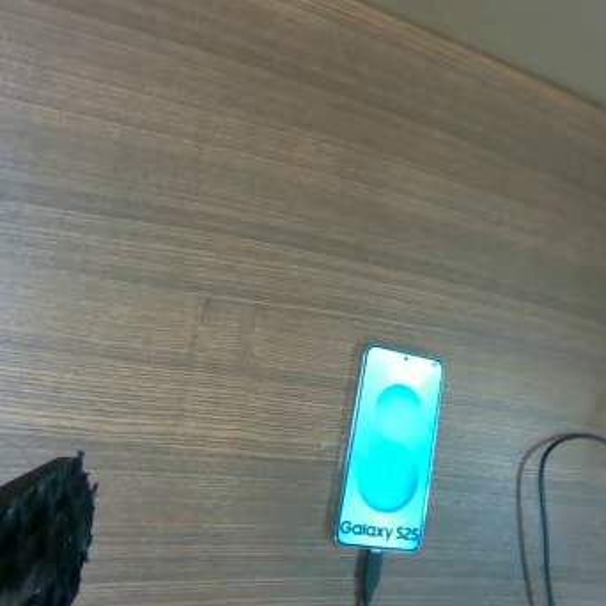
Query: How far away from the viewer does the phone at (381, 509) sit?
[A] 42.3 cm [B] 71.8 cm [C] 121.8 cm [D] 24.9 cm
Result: A
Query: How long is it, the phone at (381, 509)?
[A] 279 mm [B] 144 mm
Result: B
